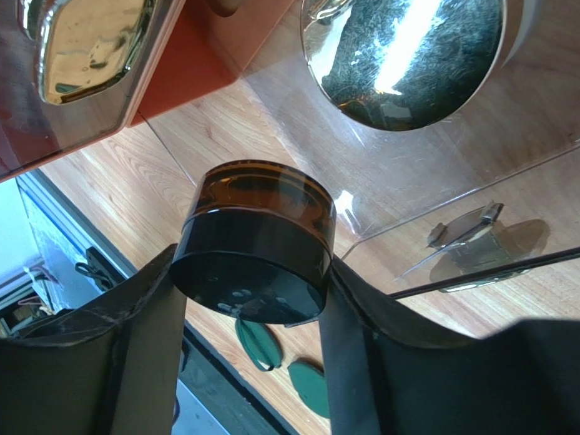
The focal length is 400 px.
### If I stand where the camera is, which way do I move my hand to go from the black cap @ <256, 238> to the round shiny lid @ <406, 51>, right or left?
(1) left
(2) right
2

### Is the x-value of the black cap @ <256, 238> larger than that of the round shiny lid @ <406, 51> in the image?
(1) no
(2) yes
1

